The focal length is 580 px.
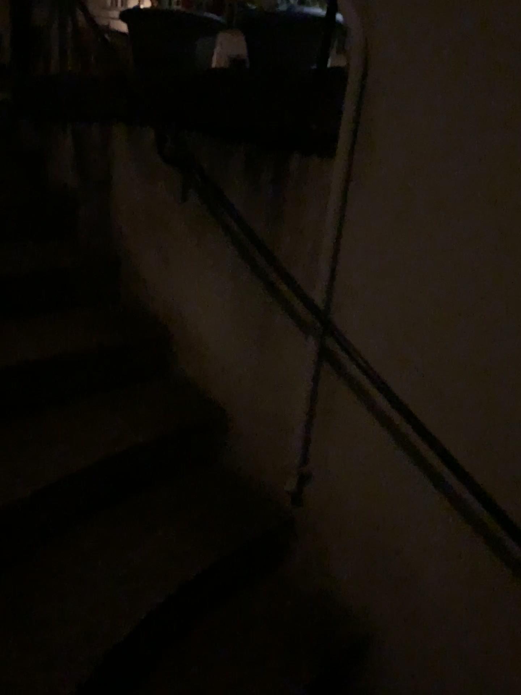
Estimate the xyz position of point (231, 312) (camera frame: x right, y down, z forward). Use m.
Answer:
(-0.09, -0.08, 1.77)

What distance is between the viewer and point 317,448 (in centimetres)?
159

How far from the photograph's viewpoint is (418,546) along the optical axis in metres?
1.39

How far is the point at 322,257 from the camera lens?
4.79ft

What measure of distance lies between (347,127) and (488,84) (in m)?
0.33

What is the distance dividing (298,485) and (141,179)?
1.15 m

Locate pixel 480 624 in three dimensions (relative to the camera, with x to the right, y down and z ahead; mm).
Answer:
(492, 634, 1301)

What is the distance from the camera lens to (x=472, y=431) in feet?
4.09

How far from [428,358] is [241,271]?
0.64 metres

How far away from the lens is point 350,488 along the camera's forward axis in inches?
60.2

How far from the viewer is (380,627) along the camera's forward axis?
4.99 ft

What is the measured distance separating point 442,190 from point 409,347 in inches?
13.8

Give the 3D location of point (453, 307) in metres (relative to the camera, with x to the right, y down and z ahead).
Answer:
(0.41, -0.07, 1.23)

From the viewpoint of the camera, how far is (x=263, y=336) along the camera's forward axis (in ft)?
5.53

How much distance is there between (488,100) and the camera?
3.63 feet

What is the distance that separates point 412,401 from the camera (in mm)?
1347

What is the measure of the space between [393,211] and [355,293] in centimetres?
22
